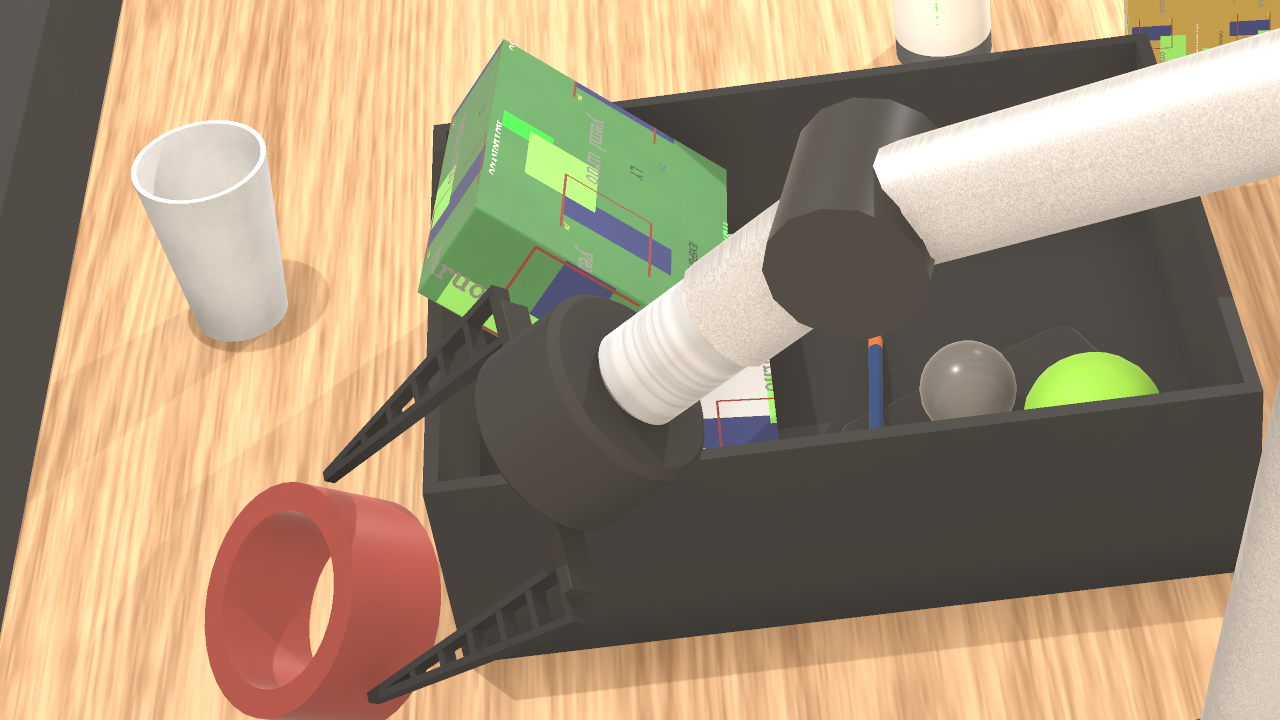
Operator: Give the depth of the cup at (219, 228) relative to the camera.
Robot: From where the picture was taken, the cup at (219, 228) is about 1.52 m away.
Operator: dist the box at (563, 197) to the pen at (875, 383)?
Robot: The distance separating the box at (563, 197) and the pen at (875, 383) is roughly 0.21 m.
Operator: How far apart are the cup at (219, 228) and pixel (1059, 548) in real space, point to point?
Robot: Straight-line distance, the cup at (219, 228) to pixel (1059, 548): 0.51 m.
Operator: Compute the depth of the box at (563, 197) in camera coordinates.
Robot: In camera coordinates, the box at (563, 197) has a depth of 1.36 m.
